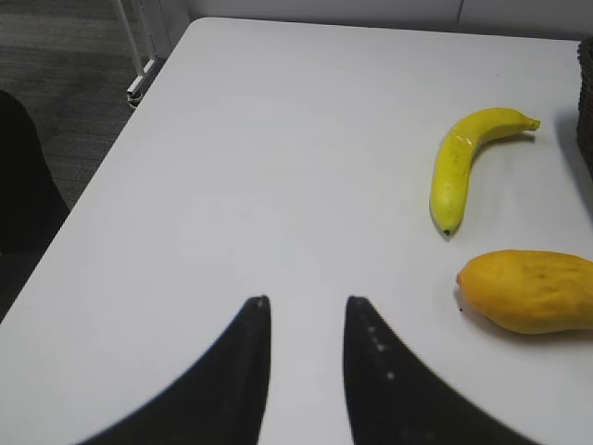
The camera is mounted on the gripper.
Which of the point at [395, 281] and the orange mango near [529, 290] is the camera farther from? the point at [395, 281]
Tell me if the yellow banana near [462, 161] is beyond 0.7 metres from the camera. no
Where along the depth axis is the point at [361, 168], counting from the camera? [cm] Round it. approx. 44 centimetres
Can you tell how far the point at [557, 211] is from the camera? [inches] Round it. approx. 16 inches
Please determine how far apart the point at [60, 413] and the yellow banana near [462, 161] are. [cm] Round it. approx. 37 centimetres
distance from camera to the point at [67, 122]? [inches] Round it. approx. 66 inches
